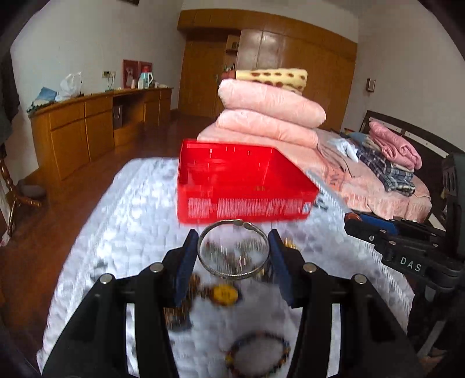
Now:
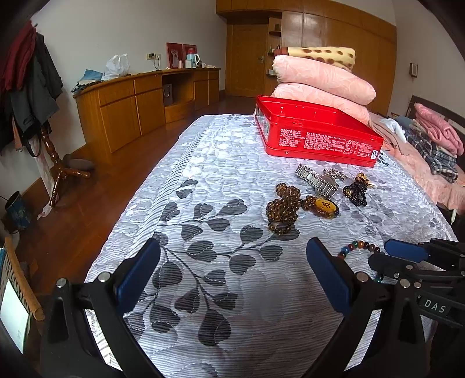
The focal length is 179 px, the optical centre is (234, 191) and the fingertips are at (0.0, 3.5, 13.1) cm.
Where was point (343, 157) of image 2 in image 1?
[267, 217]
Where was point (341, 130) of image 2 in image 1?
[260, 192]
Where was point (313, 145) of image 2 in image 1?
[227, 211]
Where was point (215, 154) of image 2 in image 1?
[127, 225]
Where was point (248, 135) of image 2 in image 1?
[167, 194]
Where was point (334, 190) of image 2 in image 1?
[243, 270]
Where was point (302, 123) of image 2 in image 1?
[210, 193]
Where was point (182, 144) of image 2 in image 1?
[102, 208]
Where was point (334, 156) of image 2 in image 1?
[256, 218]
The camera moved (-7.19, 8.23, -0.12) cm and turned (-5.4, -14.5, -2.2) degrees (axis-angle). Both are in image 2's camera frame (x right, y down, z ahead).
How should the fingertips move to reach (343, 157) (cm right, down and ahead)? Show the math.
In image 1: (267, 217)
Lens distortion: too large to triangulate
Depth ≈ 27.6 cm
Right of the camera ≈ 19.7 cm
Down from the camera ≈ -6.0 cm
From the fingertips = (right, down, depth) − fingertips = (19.7, -6.0, 27.6) − (0.0, 3.5, 13.1) = (19.7, -9.5, 14.5) cm
Is that point where the fingertips would close? no
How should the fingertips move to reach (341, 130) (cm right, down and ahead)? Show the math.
In image 1: (260, 192)
Lens distortion: too large to triangulate
Depth ≈ 24.7 cm
Right of the camera ≈ 17.9 cm
Down from the camera ≈ -10.0 cm
From the fingertips = (right, down, depth) − fingertips = (17.9, -10.0, 24.7) − (0.0, 3.5, 13.1) = (17.9, -13.5, 11.6) cm
Is that point where the fingertips would close? no
